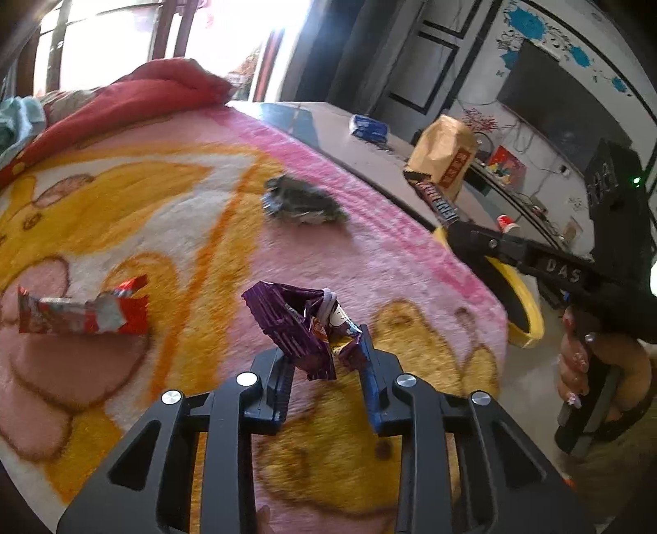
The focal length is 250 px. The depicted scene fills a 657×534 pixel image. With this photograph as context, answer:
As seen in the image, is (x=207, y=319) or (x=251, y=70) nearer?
(x=207, y=319)

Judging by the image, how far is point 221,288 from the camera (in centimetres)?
14.7

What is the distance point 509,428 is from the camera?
0.156ft

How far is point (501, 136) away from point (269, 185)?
2288mm

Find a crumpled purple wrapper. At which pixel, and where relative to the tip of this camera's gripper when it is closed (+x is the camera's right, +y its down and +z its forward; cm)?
(300, 325), offset (-1.0, -1.4, -3.8)

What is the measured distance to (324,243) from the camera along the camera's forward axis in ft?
0.67

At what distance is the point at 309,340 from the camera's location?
92mm

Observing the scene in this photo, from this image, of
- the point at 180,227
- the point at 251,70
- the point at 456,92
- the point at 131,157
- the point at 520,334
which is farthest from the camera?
the point at 251,70

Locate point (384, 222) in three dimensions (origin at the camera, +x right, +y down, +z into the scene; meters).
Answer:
(0.060, -0.051, 0.260)

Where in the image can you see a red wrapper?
(82, 316)

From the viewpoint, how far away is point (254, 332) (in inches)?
5.37

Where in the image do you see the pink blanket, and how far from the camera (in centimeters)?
(370,255), 21.4 centimeters

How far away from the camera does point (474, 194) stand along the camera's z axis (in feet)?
3.17

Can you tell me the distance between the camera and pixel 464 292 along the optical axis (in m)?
0.23

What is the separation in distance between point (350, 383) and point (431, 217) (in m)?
0.59

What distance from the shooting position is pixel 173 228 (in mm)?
162

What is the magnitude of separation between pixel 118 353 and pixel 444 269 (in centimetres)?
27.8

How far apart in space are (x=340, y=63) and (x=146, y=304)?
86.53 inches

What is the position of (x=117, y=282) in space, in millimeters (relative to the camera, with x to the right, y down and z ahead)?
(-134, 8, 119)

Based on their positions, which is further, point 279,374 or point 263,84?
point 263,84
